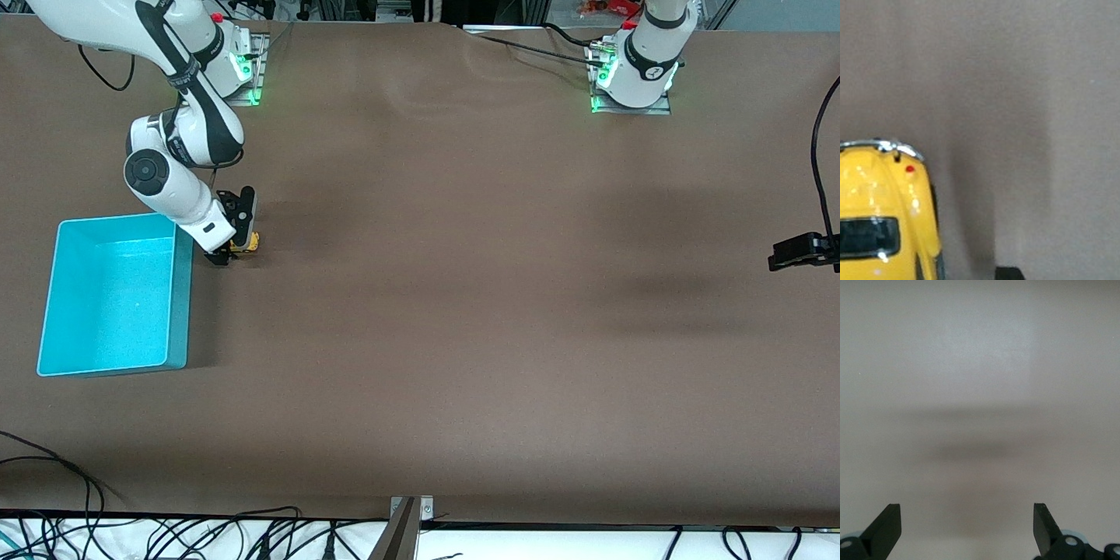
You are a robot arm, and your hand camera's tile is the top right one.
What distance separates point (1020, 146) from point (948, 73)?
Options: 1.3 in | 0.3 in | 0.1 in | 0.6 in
1.3 in
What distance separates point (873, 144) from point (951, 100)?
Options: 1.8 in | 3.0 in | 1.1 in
1.1 in
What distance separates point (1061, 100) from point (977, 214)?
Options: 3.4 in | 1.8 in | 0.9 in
1.8 in
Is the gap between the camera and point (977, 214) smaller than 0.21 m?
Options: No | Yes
Yes
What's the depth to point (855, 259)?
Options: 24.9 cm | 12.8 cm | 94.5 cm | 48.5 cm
12.8 cm
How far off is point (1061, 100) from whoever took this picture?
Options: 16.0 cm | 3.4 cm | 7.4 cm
16.0 cm
